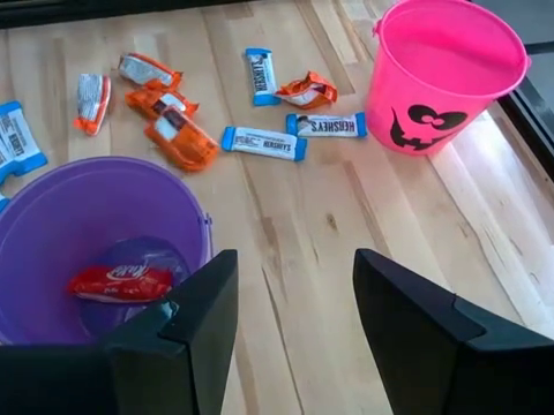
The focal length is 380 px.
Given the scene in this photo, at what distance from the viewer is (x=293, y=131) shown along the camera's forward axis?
0.440 meters

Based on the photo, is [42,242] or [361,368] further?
[361,368]

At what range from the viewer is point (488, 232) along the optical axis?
407 mm

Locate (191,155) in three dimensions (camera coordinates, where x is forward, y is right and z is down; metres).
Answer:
(0.402, -0.093, -0.056)

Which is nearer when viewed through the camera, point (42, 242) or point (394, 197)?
point (42, 242)

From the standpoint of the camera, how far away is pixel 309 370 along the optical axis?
0.330m

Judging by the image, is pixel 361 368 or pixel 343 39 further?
pixel 343 39

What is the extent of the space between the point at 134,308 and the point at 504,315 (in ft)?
1.154

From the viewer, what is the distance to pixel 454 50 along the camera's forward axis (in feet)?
1.429

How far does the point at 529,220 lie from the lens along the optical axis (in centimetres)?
41.7

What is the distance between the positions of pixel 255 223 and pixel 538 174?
342 millimetres

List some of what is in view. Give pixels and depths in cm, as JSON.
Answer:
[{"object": "purple plastic bucket", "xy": [19, 249], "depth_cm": 26.3}]

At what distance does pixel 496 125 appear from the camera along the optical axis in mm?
477

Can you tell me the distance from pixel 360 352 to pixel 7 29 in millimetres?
582

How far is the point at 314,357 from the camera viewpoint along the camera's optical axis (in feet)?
1.098

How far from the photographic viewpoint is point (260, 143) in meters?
0.423

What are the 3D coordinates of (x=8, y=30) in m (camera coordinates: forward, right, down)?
(0.482, -0.353, -0.233)

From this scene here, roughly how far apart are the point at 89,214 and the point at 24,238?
0.052m
